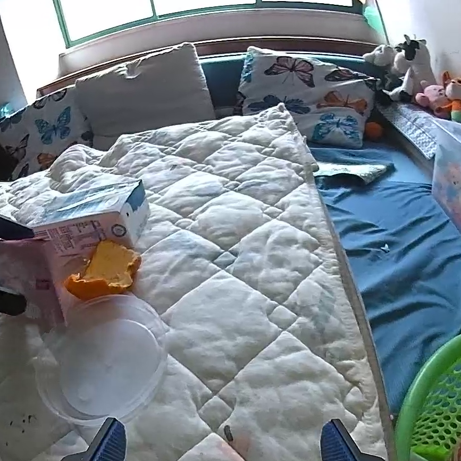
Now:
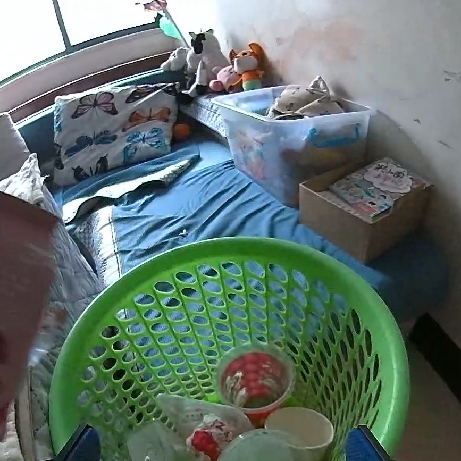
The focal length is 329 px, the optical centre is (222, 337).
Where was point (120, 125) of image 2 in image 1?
[315, 100]
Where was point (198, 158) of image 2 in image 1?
[392, 167]
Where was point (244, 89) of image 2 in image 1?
[453, 117]
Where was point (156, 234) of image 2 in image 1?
[356, 236]
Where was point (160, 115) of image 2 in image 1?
[357, 106]
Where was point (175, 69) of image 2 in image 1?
[378, 64]
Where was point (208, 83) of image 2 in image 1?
[414, 94]
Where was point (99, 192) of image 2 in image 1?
hidden
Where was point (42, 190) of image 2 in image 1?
[312, 157]
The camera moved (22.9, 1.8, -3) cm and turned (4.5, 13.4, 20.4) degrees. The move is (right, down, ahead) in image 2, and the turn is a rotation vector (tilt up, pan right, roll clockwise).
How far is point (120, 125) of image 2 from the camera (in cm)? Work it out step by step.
Same point in image 1: (315, 100)
Lens distortion: too large to triangulate
Estimated depth ≈ 119.5 cm
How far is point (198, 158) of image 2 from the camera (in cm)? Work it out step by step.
Same point in image 1: (392, 167)
Lens distortion: too large to triangulate
Estimated depth ≈ 111.1 cm
